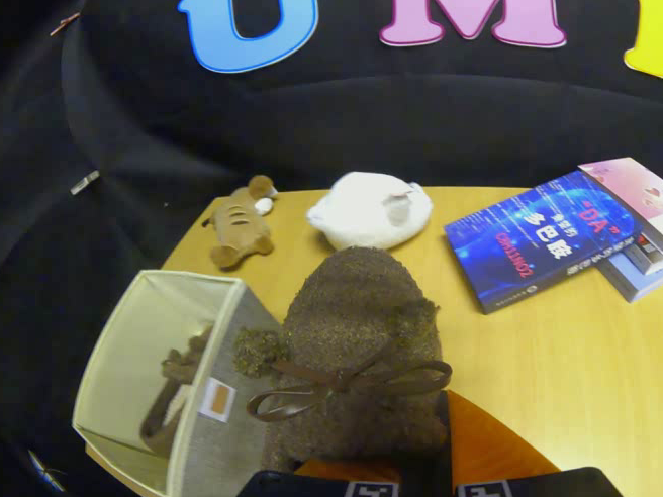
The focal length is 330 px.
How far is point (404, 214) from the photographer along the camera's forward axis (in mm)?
480

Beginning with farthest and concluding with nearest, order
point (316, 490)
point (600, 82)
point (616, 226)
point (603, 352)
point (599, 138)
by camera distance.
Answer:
point (599, 138)
point (600, 82)
point (616, 226)
point (603, 352)
point (316, 490)

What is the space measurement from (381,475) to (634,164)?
724mm

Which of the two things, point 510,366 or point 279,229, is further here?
point 279,229

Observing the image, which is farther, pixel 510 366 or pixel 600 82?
pixel 600 82

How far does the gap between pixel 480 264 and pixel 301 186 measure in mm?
530

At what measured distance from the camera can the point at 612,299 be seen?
347mm

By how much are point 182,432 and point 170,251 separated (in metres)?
0.975

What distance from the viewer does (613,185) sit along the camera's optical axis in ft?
1.314

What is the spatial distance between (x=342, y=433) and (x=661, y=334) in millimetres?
478

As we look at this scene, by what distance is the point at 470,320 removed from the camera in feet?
1.325

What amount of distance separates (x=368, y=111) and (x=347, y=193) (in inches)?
10.45

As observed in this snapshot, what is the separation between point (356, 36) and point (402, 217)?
421mm

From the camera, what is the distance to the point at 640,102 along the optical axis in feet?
1.384

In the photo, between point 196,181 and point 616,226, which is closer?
point 616,226

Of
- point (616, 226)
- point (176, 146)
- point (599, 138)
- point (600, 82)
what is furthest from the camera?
point (176, 146)

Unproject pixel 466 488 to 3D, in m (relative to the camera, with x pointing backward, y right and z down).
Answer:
(-0.056, 0.027, 0.068)

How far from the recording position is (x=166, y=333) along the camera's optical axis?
42.6cm

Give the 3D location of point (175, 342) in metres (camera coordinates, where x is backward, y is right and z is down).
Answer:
(-0.438, -0.242, 0.150)

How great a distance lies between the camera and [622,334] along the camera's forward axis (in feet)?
0.991

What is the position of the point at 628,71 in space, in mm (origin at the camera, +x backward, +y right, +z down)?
(-385, 566, -460)

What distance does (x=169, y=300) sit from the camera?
0.429 metres

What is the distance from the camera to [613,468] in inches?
7.08
